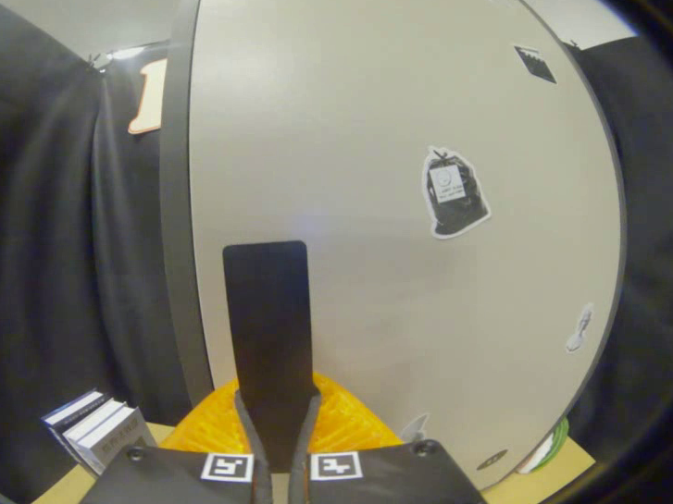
Q1. How far apart are the pale door located at (x=388, y=136) and pixel (x=317, y=138) in real space, point to point in centimetres? Digits only. Write "unknown" for anything that's not in the picture.
A1. 3.8

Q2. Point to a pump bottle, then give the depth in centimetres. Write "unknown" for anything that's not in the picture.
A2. unknown

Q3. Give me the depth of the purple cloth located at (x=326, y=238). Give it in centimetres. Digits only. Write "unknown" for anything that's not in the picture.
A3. unknown

Q4. Tell me how much more distant pixel (x=98, y=75) is than pixel (x=210, y=345). Give it in centimetres. Digits only.
A4. 50.9

